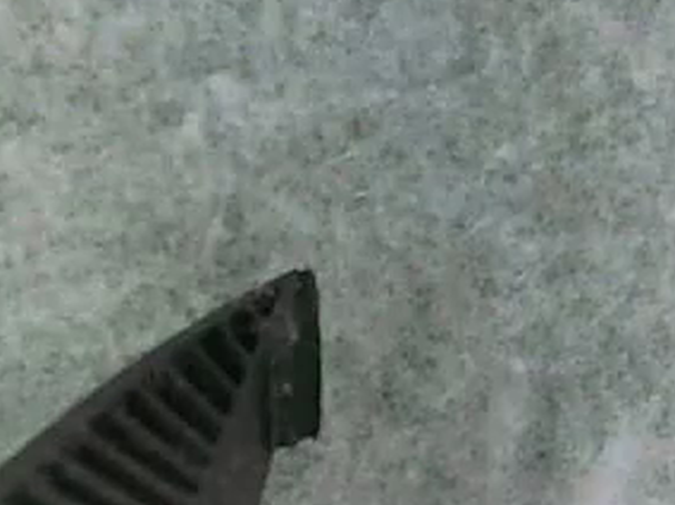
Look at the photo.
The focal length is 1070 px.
The spot at pixel (389, 165) has a depth from the camera of 13cm.
Along the camera's viewing axis, the spot at pixel (514, 489) is 14cm out.
The z-distance from the camera to the spot at pixel (463, 234) is 13cm.
